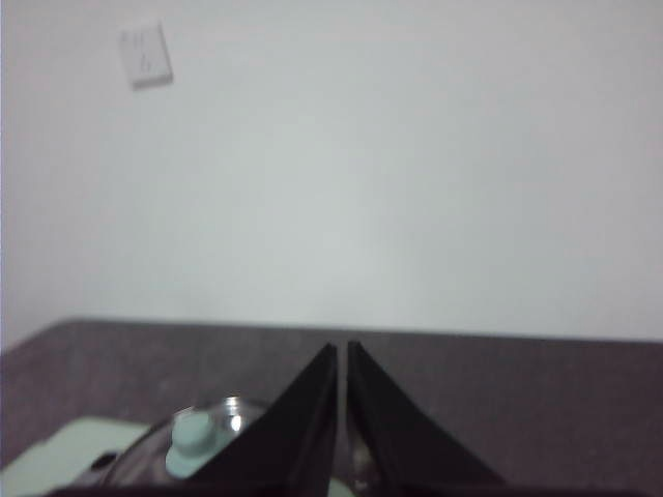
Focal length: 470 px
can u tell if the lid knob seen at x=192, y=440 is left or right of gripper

Hmm, left.

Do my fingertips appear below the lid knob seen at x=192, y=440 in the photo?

No.

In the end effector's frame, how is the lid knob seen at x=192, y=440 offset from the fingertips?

Move the gripper 4.2 in to the left, 7.0 in down and 6.3 in forward.

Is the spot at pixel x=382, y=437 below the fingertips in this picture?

Yes.

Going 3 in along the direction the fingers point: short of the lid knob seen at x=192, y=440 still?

yes

